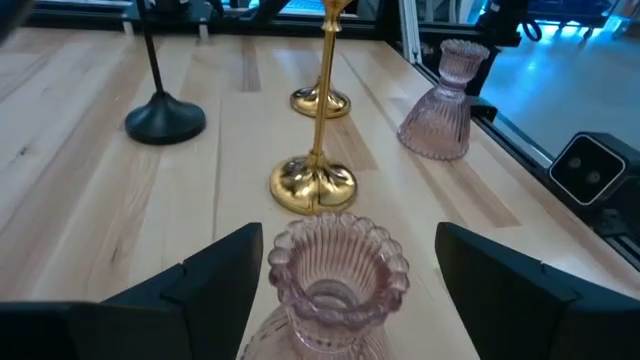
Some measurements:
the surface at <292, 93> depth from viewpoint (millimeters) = 370
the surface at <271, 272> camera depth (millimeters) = 91
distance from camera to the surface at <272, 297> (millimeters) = 181
